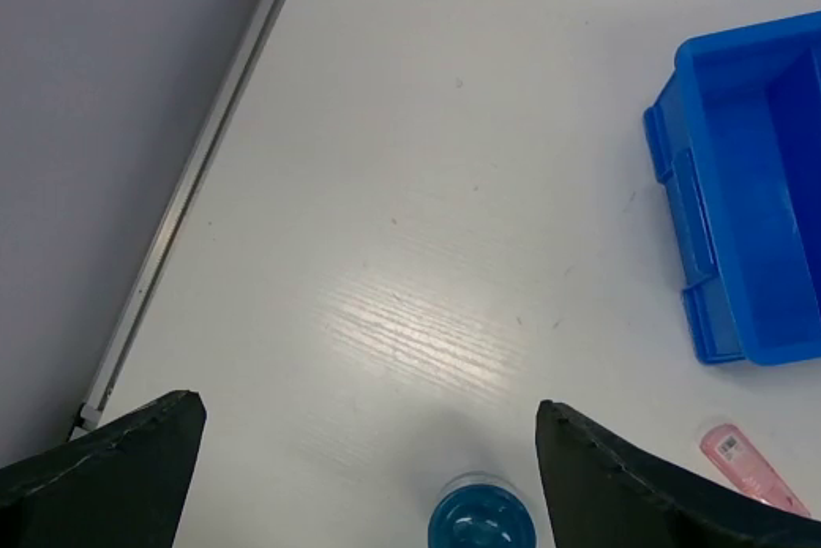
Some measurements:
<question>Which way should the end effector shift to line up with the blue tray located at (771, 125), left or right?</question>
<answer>right</answer>
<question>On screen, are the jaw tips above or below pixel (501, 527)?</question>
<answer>above</answer>
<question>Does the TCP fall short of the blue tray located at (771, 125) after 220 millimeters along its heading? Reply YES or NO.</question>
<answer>YES</answer>
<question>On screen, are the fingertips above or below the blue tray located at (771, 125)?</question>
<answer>below</answer>
